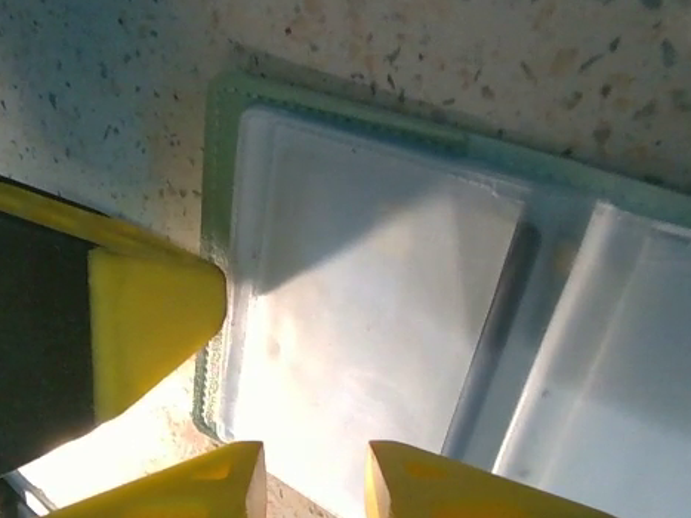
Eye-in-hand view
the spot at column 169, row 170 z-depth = 6.0 in
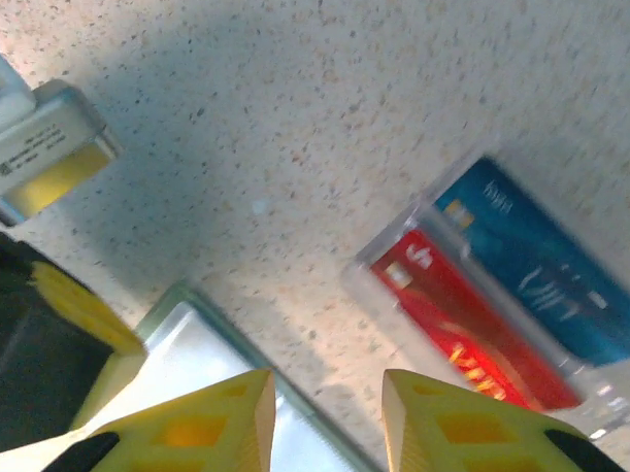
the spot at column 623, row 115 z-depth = 7.0 in
